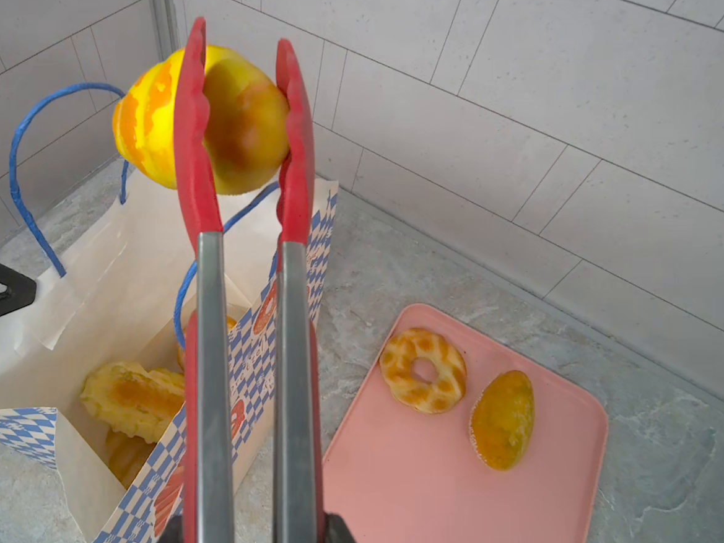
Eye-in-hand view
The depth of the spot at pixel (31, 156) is 572 mm.
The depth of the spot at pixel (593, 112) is 537 mm.
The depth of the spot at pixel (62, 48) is 559 mm.
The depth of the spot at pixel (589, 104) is 534 mm.
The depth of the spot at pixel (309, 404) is 80 mm.
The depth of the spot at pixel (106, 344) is 352 mm.
